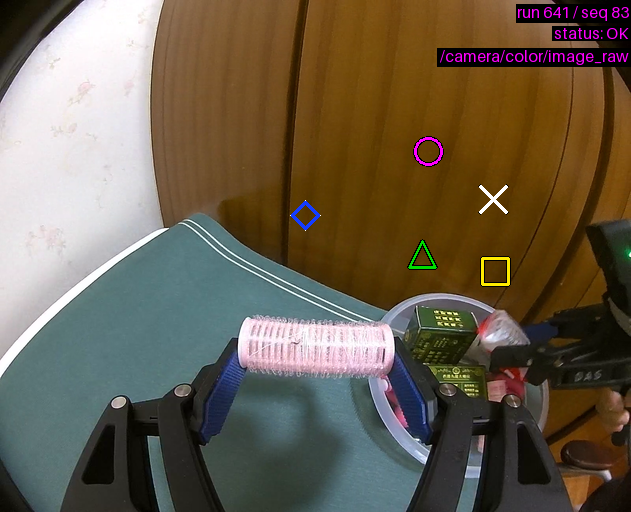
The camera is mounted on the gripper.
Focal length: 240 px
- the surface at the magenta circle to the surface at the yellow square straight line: 6 inches
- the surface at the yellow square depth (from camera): 9 inches
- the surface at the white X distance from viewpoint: 7 inches
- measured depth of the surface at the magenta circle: 8 inches
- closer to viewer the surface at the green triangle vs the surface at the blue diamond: the surface at the green triangle
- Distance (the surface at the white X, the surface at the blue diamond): 9 inches
